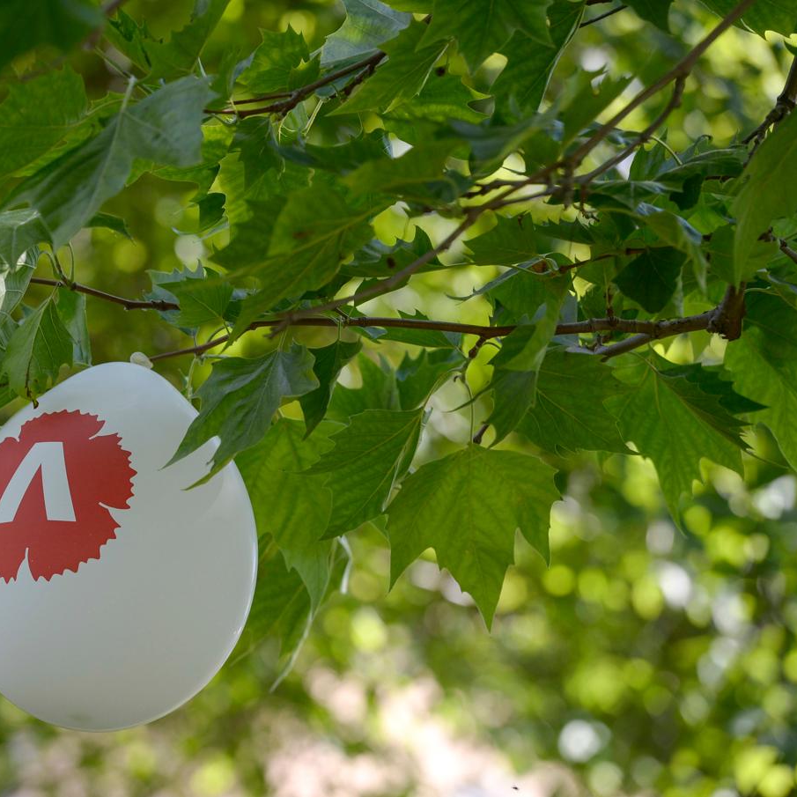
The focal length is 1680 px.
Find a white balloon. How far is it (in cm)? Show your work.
Position in the image: (101, 554)
Opposite edges: (94, 730), (108, 364)
Size in the image = sqrt((108 - 94)**2 + (730 - 364)**2) = 366 px
Real size ~ 29.9 cm
Distance from the camera = focal length * real size / size in the image = 1680 * 29.9 / 366 = 137.2 cm
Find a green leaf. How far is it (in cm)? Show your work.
Position in the image: (117, 156)
Opposite edges: (40, 211), (210, 92)
Size in the image = sqrt((210 - 40)**2 + (211 - 92)**2) = 208 px
Real size ~ 13.1 cm
Distance from the camera = focal length * real size / size in the image = 1680 * 13.1 / 208 = 105.8 cm
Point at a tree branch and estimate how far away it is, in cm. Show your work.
Position in the image: (490, 332)
Opposite edges: (154, 356), (739, 322)
Size in the image = sqrt((739 - 154)**2 + (356 - 322)**2) = 586 px
Real size ~ 45.1 cm
Distance from the camera = focal length * real size / size in the image = 1680 * 45.1 / 586 = 129.3 cm
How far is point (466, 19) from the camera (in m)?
1.162
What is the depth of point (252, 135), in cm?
130.8
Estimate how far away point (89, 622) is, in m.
1.329
